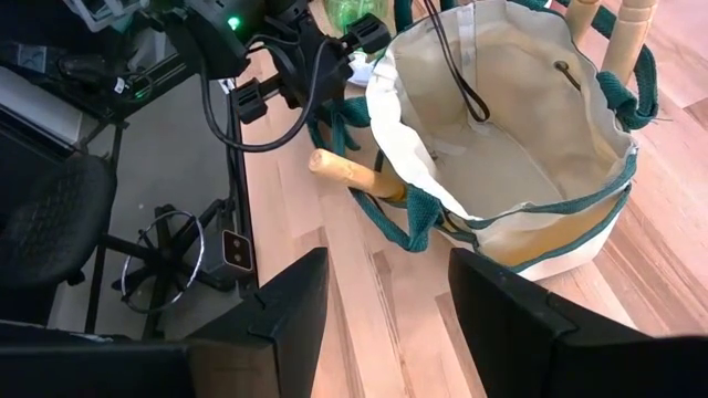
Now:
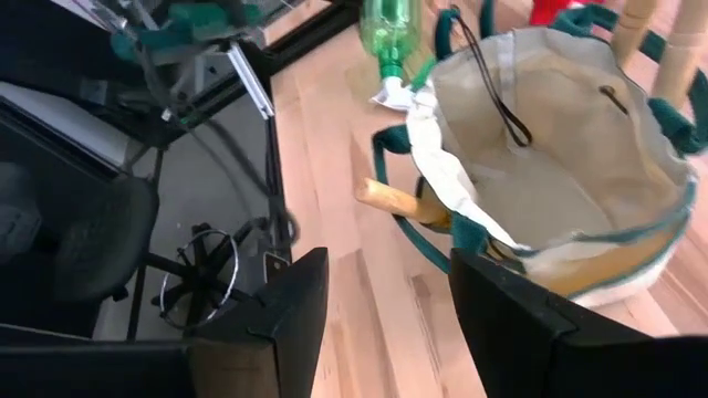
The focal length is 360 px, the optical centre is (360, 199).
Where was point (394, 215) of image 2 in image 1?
[350, 188]
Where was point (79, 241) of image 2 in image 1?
[27, 223]
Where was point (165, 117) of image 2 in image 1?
[118, 90]
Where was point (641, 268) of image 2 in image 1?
[586, 238]
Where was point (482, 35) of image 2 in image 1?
[443, 6]
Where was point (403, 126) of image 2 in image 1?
[362, 98]
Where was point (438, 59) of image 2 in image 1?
[399, 30]
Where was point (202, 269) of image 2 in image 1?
[166, 251]
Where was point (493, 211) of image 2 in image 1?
[450, 185]
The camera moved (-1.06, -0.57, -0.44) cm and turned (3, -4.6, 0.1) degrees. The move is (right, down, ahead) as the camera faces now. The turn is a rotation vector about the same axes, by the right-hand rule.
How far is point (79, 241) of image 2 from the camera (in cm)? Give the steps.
Same point in image 1: (27, 223)
Lens distortion: small
Without the rotation = (27, 223) rotated by (-3, 4.6, -0.1) degrees = (76, 240)
Disparity in x = 76 − 79 = -3 px, too small to triangulate
Estimated depth ≈ 133.5 cm
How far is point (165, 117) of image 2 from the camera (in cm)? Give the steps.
Same point in image 1: (118, 90)
Lens distortion: small
Without the rotation = (118, 90) rotated by (-3, 4.6, -0.1) degrees = (161, 115)
Disparity in x = 161 − 165 = -4 px, too small to triangulate
Estimated depth ≈ 73.6 cm
